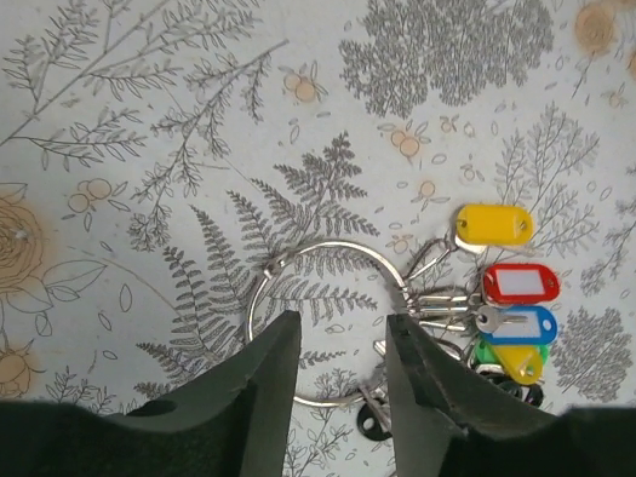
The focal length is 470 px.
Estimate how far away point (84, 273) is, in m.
0.205
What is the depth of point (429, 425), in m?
0.086
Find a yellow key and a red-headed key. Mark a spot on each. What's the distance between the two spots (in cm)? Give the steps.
Yellow key: pixel (482, 224), depth ≈ 25.1 cm
Red-headed key: pixel (509, 282), depth ≈ 25.7 cm
Gap across the image ≈ 3.5 cm
Depth gap = 25.7 - 25.1 = 0.6 cm
Straight-line distance = √(gap across the image² + depth gap²) = √(3.5² + 0.6²) = 3.6 cm
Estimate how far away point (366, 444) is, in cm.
24.4
